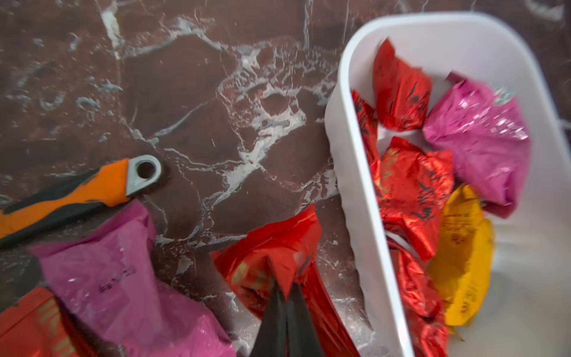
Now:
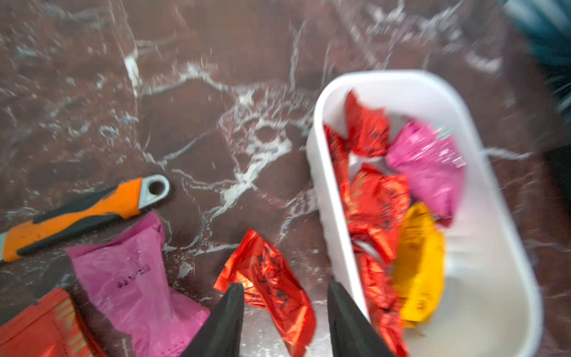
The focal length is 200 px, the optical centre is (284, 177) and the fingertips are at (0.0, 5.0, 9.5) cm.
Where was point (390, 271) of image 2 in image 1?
[426, 267]
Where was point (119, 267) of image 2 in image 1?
[99, 267]
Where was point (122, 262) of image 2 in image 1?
[102, 262]
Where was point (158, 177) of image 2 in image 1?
[147, 157]
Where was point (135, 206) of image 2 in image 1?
[122, 193]
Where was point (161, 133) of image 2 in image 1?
[150, 105]
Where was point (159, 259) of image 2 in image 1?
[146, 258]
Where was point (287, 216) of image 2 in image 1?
[301, 202]
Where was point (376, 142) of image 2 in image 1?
[413, 111]
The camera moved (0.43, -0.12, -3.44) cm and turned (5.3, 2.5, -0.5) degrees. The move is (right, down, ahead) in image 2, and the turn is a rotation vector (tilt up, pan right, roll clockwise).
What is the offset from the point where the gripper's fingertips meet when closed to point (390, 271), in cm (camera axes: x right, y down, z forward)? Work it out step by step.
Match in image 1: (426, 267)
Lens distortion: small
Corrected for the turn = (426, 267) rotated by (-5.3, -2.5, 0.5) degrees = (419, 288)
Parallax in x = 419 - 390 = 29 px
Pixels from centre = 419 - 284 = 135 px
Depth = (focal length * move right - pixels from centre * move ahead) / parallax = (200 * 0.43 - 135 * (-3.44)) / 29 = (86 - (-464.4)) / 29 = 550.4 / 29 = 19.0 cm
Right of the camera: about 10.1 cm
Down from the camera: about 8.3 cm
Offset = (right, down, depth) - fingertips = (10.1, 8.3, 19.0) - (0.0, 5.0, 9.5) = (10.1, 3.3, 9.5) cm
Would the fingertips close on that exact spot? no
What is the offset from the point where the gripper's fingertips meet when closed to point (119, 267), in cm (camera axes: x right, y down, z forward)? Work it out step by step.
Match in image 1: (99, 267)
Lens distortion: small
Corrected for the turn = (99, 267) rotated by (-5.3, -2.5, 0.5) degrees = (71, 293)
Parallax in x = 71 - 119 = -48 px
Pixels from centre = 71 - 284 = -213 px
Depth = (focal length * move right - pixels from centre * move ahead) / parallax = (200 * 0.43 - (-213) * (-3.44)) / (-48) = (86 - 732.72) / (-48) = -646.72 / (-48) = 13.5 cm
Right of the camera: about -11.2 cm
Down from the camera: about 5.7 cm
Offset = (right, down, depth) - fingertips = (-11.2, 5.7, 13.5) - (0.0, 5.0, 9.5) = (-11.2, 0.7, 4.0) cm
Would the fingertips close on that exact spot? no
